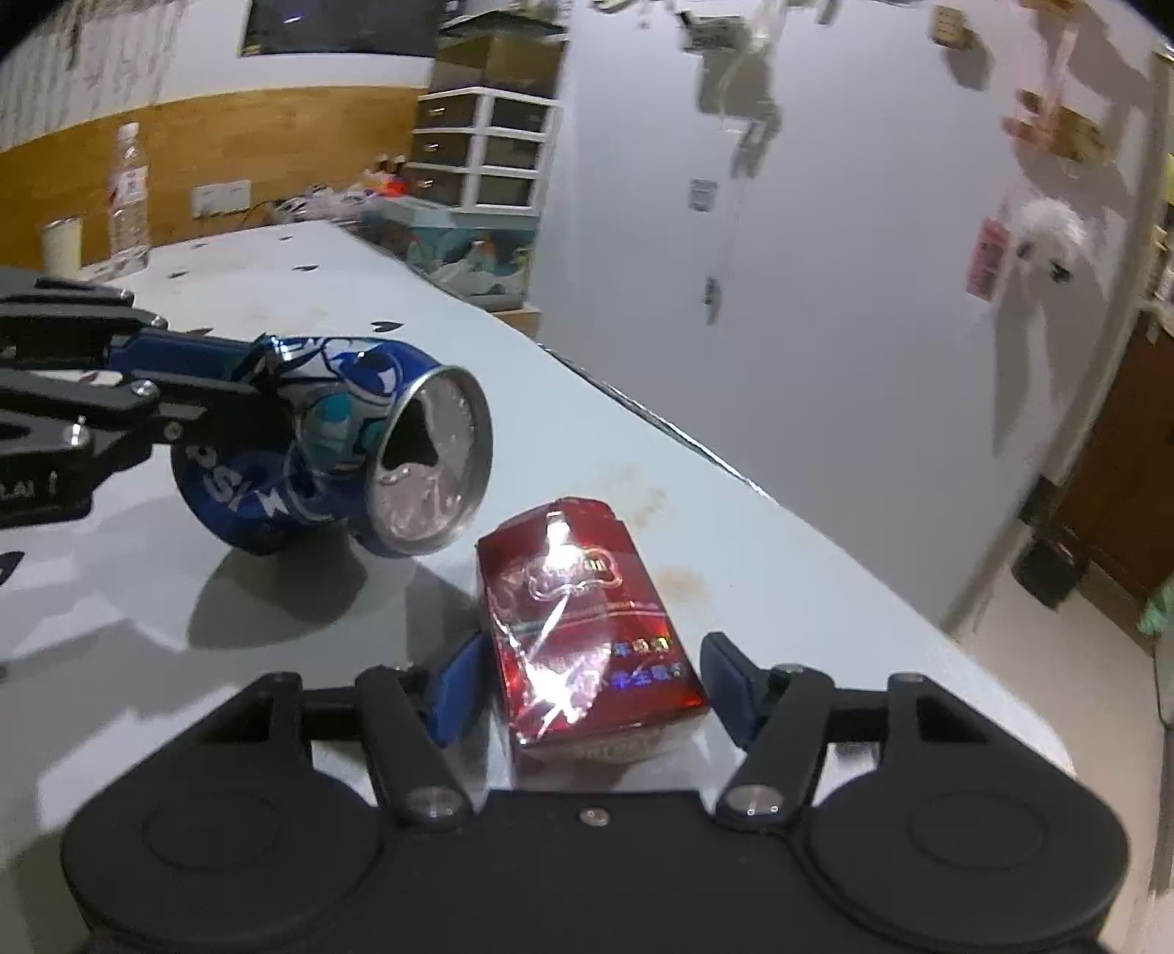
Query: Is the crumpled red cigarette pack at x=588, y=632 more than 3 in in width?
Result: Nope
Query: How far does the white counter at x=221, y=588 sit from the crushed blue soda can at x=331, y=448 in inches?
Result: 3.9 in
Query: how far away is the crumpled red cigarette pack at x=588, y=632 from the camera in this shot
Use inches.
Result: 5.1 in
